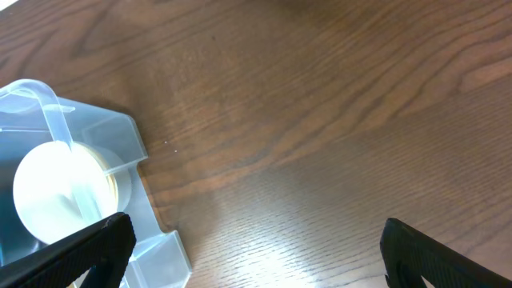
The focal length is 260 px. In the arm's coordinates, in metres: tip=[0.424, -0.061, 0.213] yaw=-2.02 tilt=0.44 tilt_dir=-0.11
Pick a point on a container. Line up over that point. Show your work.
Container: at (29, 96)
Spot straight below the gripper: (282, 168)
Error right in the picture ≈ -0.216 m
Error up in the picture ≈ 0.071 m
Picture right, in the arm's axes = (cos(yaw), sin(yaw)) = (cos(-2.02), sin(-2.02)) = (-0.434, -0.901)
Picture up, in the arm's axes = (-sin(yaw), cos(yaw)) = (0.901, -0.434)
Move = error right × picture right + error up × picture up = -0.216 × (-0.434, -0.901) + 0.071 × (0.901, -0.434) = (0.158, 0.164) m
New position = tip + move = (0.424, -0.061) + (0.158, 0.164) = (0.582, 0.103) m
Length of the move = √(0.158² + 0.164²) = 0.228 m
Lined up before the move (within 0.02 m)? 0.228 ≥ 0.02, so no
